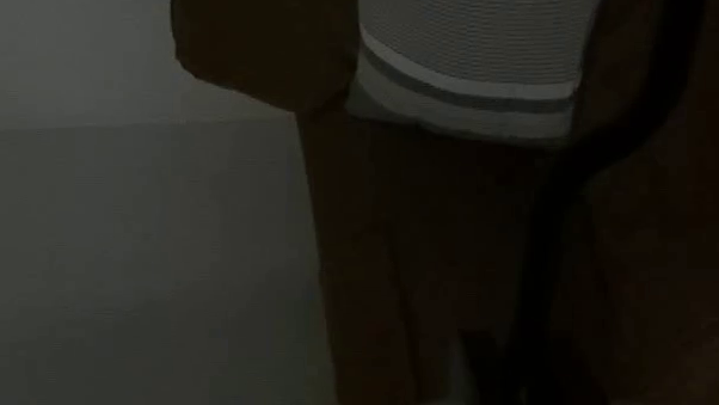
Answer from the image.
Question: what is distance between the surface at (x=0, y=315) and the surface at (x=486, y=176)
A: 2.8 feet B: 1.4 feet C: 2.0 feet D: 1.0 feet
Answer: A

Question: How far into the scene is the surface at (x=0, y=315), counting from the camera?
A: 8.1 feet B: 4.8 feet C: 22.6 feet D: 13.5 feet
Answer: B

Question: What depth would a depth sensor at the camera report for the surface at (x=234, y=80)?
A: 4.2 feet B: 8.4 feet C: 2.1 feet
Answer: A

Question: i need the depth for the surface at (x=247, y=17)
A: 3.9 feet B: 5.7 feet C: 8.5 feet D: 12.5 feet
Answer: A

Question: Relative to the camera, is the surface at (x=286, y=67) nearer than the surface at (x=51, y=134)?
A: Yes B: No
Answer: A

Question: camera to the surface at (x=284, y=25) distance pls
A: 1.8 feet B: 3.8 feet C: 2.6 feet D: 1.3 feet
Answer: B

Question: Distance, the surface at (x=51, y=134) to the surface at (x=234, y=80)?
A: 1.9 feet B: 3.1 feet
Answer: A

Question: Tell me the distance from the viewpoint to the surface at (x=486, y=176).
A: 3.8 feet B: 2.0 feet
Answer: A

